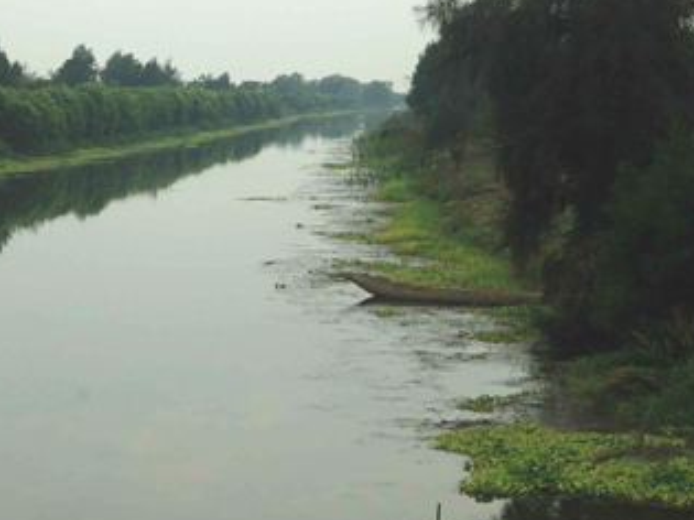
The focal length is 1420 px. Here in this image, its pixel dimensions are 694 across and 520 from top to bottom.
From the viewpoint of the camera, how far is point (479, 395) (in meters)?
21.6

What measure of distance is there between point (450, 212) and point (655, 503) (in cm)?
3234

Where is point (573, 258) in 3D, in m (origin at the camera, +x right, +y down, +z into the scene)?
(4.06, -0.03, 26.43)

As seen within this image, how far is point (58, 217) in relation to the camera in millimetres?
54249

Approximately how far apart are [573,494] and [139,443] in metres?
5.98

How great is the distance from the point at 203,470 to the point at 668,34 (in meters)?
13.3

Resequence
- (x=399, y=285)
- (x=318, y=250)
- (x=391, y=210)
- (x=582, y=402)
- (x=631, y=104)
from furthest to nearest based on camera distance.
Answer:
(x=391, y=210) → (x=318, y=250) → (x=399, y=285) → (x=631, y=104) → (x=582, y=402)

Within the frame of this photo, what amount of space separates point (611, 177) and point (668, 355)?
6.03 meters

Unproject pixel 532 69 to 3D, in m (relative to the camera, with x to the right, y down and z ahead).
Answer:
(3.41, -3.56, 27.00)

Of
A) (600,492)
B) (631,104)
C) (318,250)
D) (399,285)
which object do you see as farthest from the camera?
(318,250)

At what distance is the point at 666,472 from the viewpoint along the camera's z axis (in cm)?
1662

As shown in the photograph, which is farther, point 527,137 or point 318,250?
point 318,250

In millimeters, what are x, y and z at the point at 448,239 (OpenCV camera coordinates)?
(2931, -623, 42302)

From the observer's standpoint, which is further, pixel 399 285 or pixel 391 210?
pixel 391 210

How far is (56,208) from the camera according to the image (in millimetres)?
58151

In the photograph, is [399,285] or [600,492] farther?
[399,285]

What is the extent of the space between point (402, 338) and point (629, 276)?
18.0 ft

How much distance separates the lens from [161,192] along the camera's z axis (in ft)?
225

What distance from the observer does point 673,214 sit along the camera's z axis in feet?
71.9

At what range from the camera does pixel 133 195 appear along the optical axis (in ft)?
219

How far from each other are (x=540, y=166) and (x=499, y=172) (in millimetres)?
2354

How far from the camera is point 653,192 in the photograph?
22067 millimetres

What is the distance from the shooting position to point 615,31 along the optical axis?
25.9 m
